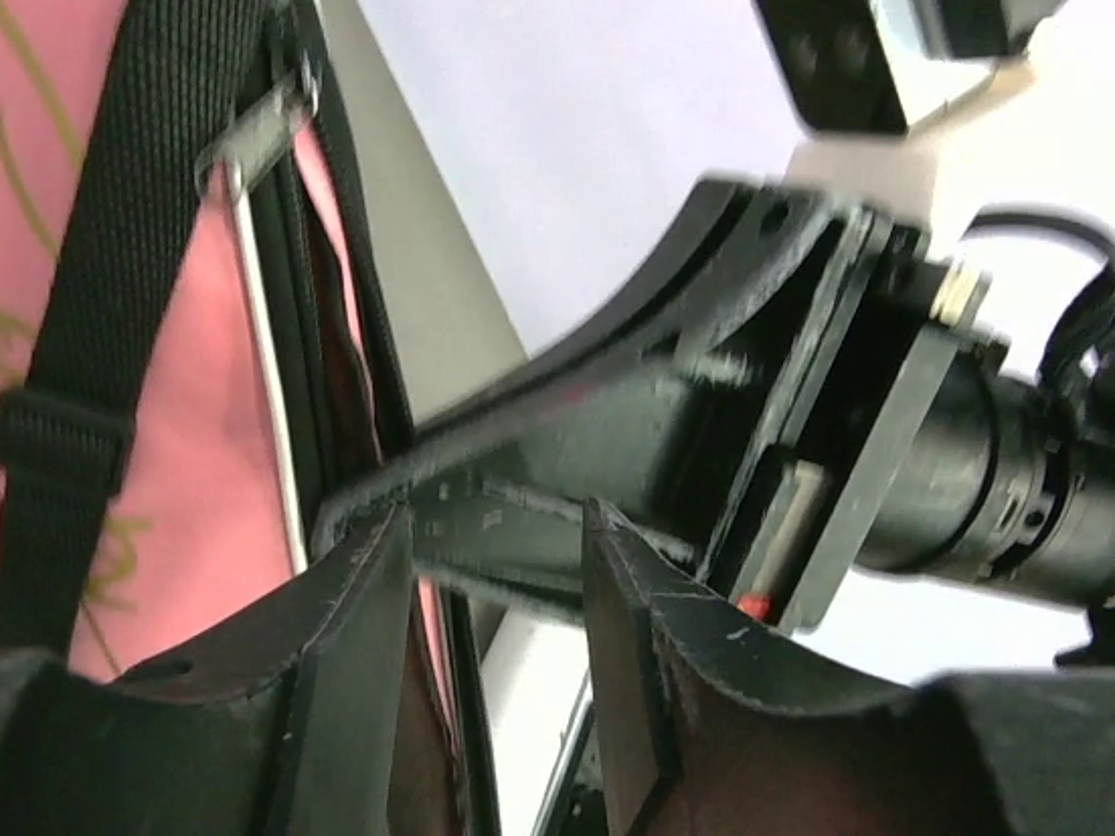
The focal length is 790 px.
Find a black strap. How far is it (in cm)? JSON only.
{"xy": [187, 43], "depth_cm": 11.8}
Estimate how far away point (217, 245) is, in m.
0.131
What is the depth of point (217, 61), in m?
0.120
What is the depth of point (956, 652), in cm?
74.1
